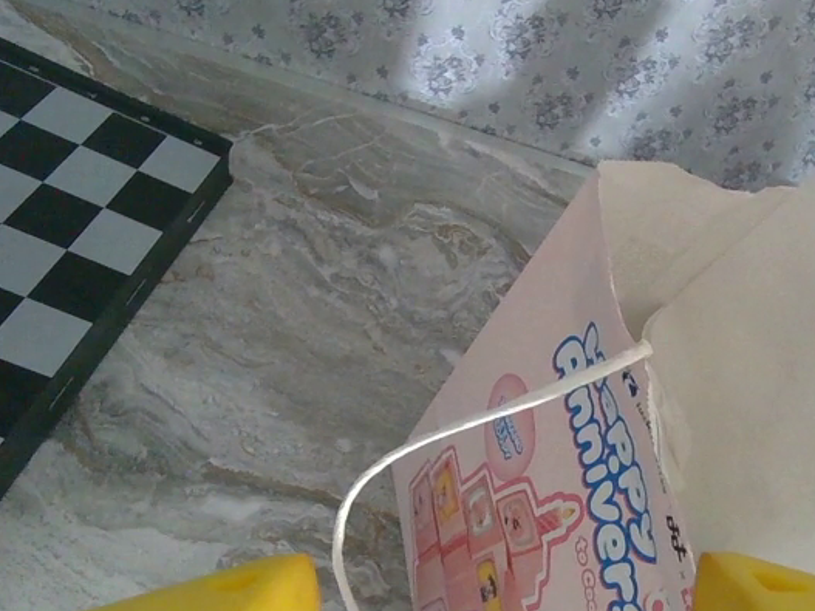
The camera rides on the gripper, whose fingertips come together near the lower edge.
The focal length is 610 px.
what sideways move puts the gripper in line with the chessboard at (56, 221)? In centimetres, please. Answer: 28.8 centimetres left to line up with the chessboard at (56, 221).
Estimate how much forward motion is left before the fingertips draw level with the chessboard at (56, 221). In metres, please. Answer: 0.314 metres more.
